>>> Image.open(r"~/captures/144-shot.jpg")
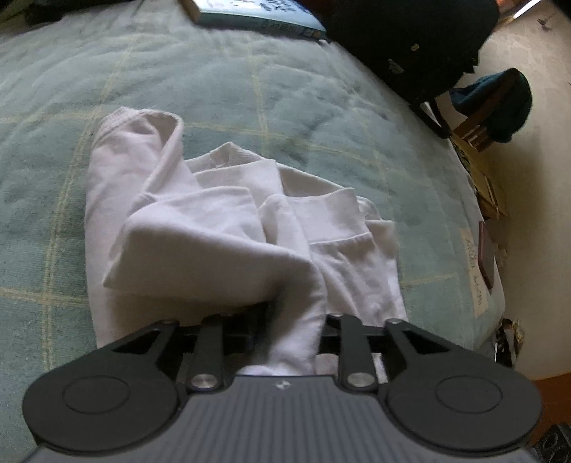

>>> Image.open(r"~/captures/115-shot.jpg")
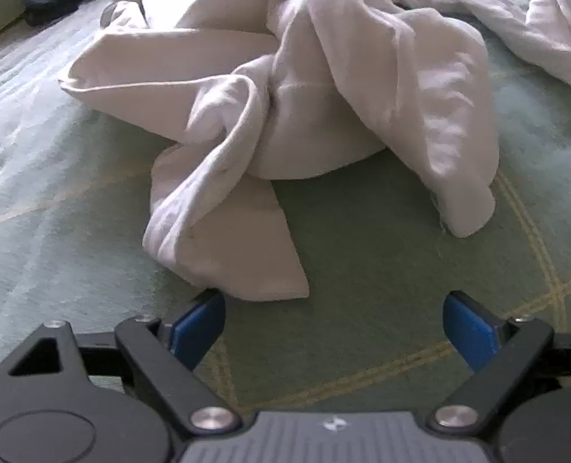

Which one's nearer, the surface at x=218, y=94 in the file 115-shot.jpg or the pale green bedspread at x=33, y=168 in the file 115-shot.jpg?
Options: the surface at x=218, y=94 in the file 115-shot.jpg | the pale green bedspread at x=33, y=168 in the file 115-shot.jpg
the surface at x=218, y=94 in the file 115-shot.jpg
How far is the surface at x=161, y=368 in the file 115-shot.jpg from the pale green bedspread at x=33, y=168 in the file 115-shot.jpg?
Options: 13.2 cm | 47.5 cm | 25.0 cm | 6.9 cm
25.0 cm
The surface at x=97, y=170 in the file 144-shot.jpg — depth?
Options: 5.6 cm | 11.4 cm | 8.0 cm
11.4 cm
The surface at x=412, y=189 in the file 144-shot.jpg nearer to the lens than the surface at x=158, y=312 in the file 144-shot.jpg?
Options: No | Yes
No
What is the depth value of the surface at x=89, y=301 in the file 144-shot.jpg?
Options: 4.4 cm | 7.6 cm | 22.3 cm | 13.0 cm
13.0 cm
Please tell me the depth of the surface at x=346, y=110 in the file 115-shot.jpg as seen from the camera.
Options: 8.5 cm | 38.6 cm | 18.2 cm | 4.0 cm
18.2 cm
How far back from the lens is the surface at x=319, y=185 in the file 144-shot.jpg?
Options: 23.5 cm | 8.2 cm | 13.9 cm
23.5 cm
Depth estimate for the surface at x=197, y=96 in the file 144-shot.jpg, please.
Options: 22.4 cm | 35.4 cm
22.4 cm
